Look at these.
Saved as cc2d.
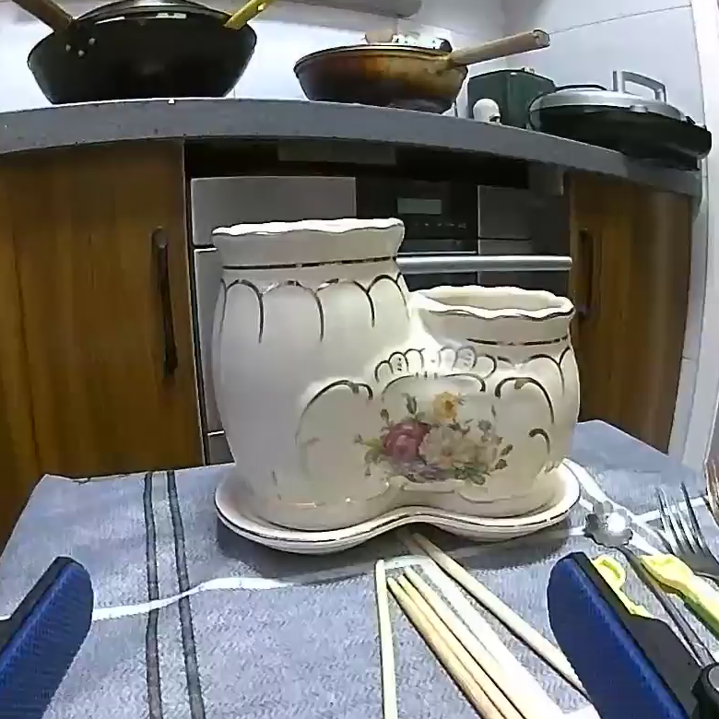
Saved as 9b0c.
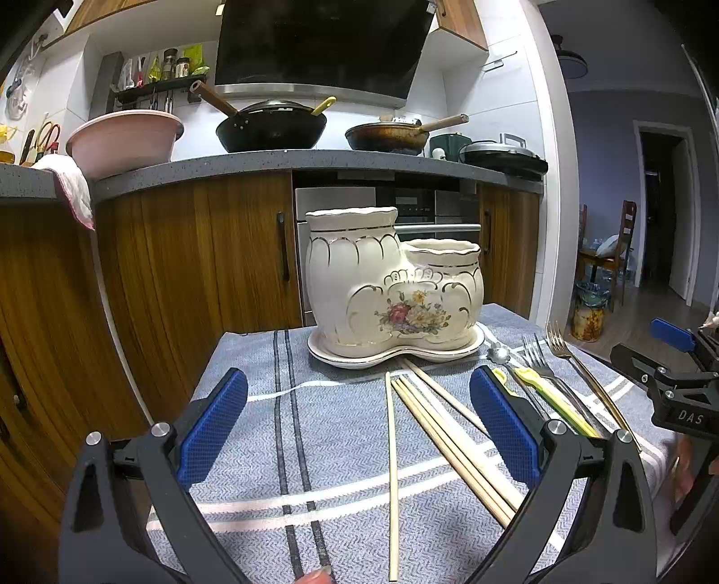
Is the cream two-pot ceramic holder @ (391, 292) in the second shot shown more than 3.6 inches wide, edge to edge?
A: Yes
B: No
A
